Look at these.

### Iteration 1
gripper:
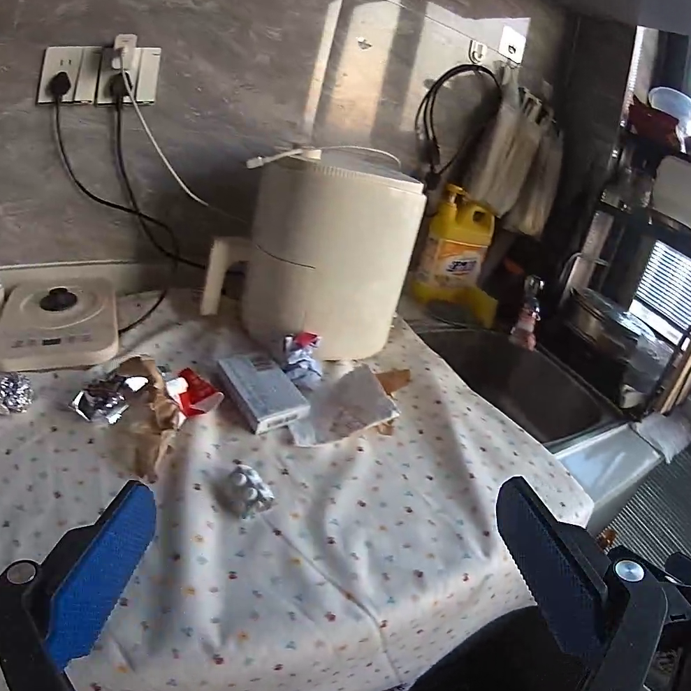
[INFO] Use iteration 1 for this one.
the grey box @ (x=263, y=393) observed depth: 17.9 in.

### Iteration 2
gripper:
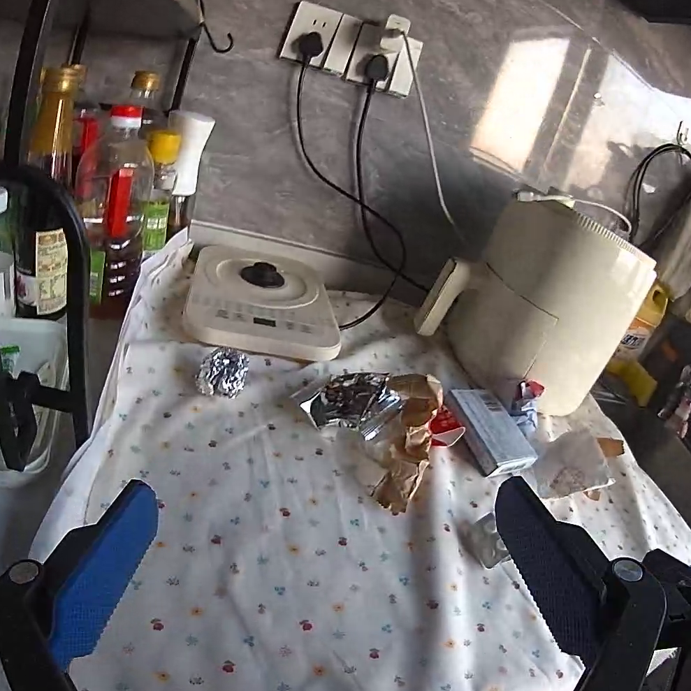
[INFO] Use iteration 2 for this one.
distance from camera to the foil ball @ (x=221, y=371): 14.0 in.
